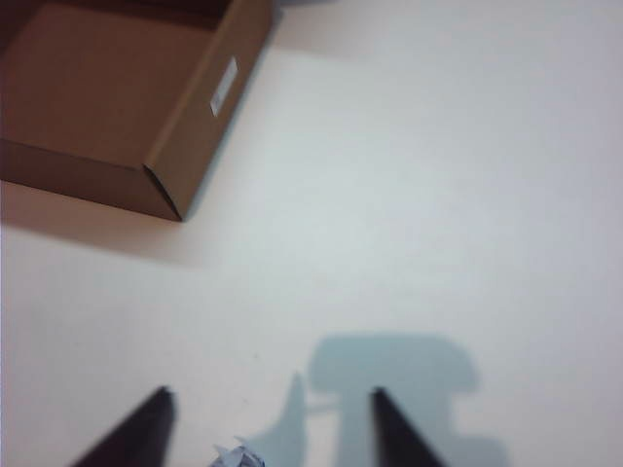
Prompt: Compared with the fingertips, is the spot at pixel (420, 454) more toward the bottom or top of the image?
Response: bottom

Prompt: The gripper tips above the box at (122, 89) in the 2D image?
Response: no

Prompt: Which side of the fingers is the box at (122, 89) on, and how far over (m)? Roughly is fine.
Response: 0.14 m to the left

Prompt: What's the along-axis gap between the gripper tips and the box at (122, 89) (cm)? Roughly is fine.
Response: 27 cm

